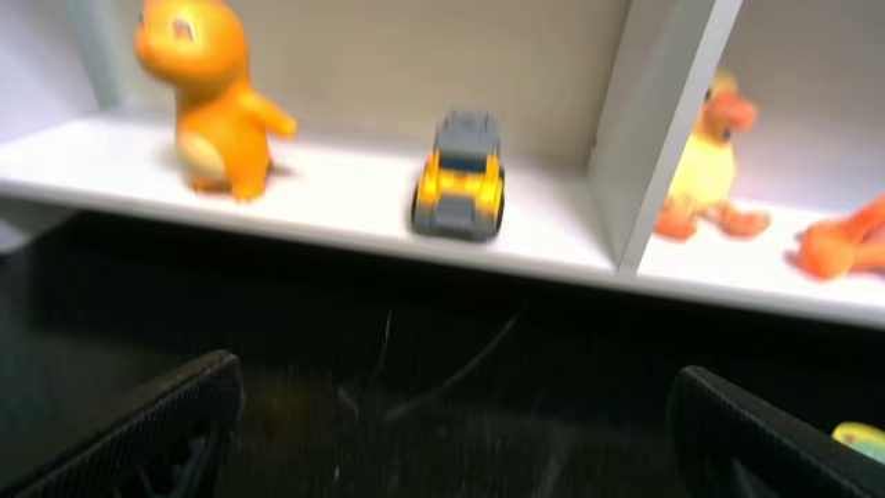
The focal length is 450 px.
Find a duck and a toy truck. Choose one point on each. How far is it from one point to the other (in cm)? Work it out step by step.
Duck: pixel (696, 201), depth ≈ 34.1 cm
Toy truck: pixel (459, 192), depth ≈ 29.0 cm
Gap in the image plane ≈ 18.5 cm
Depth gap = 34.1 - 29.0 = 5.1 cm
Distance = √(gap in the image plane² + depth gap²) = √(18.5² + 5.1²) = 19.2 cm
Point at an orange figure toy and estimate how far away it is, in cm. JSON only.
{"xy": [191, 50], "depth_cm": 26.8}
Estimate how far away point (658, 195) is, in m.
0.276
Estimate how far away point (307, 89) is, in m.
0.459
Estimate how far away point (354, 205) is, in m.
0.347
